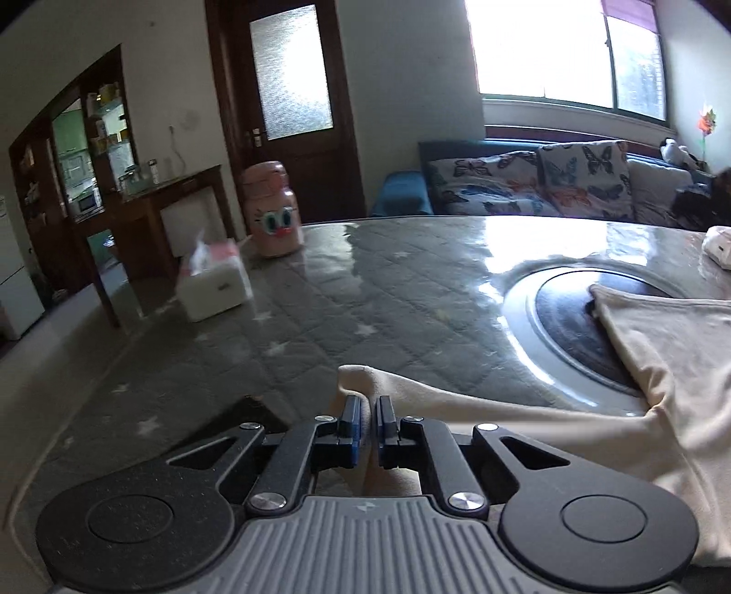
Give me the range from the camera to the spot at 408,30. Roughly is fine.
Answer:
141 cm.
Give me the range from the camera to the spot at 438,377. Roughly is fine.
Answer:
27 cm.
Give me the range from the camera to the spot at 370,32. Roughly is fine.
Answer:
144 cm.
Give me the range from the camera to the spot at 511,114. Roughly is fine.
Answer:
203 cm.
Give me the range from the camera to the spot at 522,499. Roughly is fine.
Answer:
6 cm.
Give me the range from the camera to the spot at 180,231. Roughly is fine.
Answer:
205 cm.
